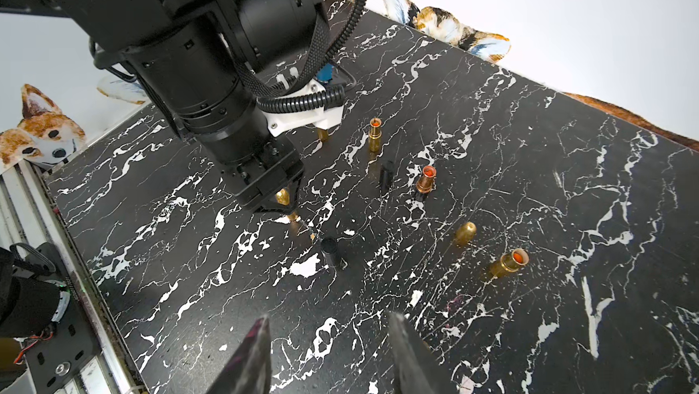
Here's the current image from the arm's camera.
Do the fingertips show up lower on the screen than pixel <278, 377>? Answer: no
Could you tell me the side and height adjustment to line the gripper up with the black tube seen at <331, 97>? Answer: left: 0.2 centimeters / up: 5.2 centimeters
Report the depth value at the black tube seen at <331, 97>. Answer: 17.7 centimeters
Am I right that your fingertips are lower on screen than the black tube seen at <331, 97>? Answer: yes
